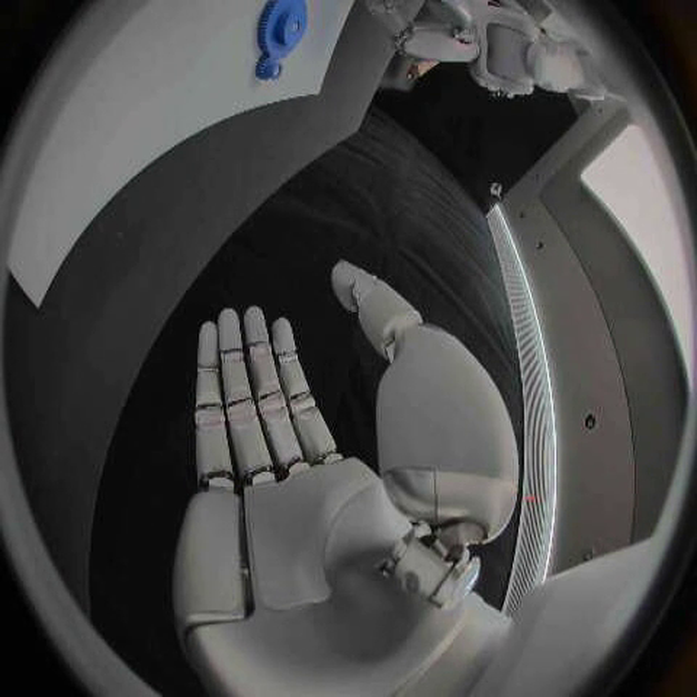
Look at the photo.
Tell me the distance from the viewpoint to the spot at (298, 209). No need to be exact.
~27 inches
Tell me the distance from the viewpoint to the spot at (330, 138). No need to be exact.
~15 inches
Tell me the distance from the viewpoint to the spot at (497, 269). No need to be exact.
~59 inches
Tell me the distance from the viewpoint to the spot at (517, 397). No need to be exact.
~38 inches
